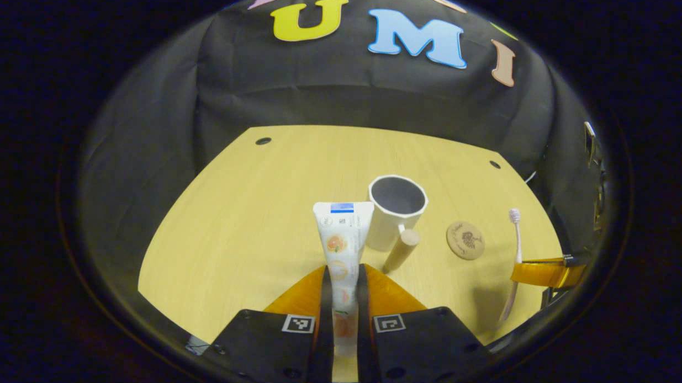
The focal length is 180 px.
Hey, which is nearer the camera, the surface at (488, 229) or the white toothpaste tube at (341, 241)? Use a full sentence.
Measured from the camera, the closer of the surface at (488, 229) and the white toothpaste tube at (341, 241) is the white toothpaste tube at (341, 241).

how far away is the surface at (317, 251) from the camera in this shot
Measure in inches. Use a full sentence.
From the lens, the surface at (317, 251) is about 10.5 inches away.

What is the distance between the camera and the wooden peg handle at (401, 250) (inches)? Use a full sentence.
Relative to the camera, the wooden peg handle at (401, 250) sits at a depth of 7.4 inches.

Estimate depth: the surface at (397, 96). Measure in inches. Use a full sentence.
The surface at (397, 96) sits 23.1 inches from the camera.

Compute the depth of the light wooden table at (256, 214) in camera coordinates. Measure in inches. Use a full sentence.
The depth of the light wooden table at (256, 214) is 12.5 inches.

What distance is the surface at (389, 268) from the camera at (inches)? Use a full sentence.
As far as I can tell, the surface at (389, 268) is 9.0 inches from the camera.

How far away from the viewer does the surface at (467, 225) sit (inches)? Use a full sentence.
The surface at (467, 225) appears at a camera distance of 12.0 inches.

